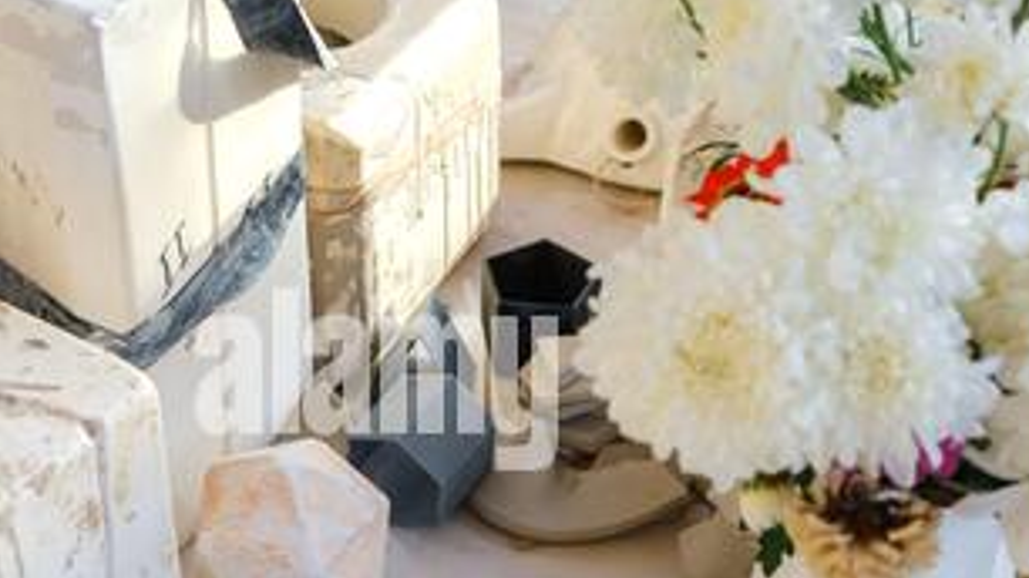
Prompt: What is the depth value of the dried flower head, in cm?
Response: 99.6 centimeters

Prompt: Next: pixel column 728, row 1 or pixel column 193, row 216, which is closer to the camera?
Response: pixel column 728, row 1

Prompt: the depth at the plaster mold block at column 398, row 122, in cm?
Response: 127.4 centimeters

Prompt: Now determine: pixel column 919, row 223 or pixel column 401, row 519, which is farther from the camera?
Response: pixel column 401, row 519

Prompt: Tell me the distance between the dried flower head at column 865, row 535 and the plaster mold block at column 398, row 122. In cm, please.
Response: 36.2 centimeters

